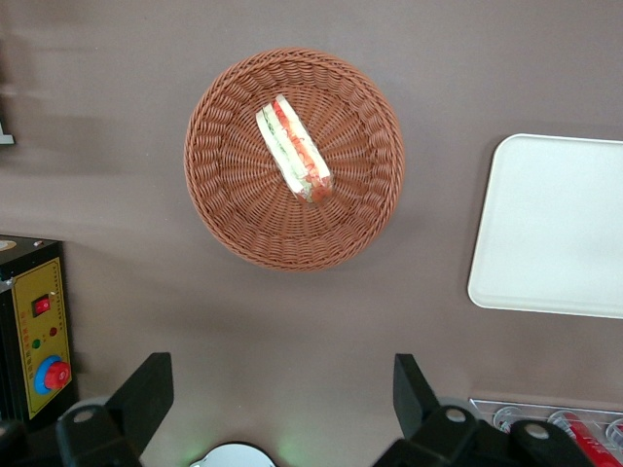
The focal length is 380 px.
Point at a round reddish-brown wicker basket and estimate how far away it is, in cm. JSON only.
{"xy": [245, 203], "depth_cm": 56.1}
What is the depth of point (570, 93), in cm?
51.4
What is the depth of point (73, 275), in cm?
61.2
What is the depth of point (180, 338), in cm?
63.5
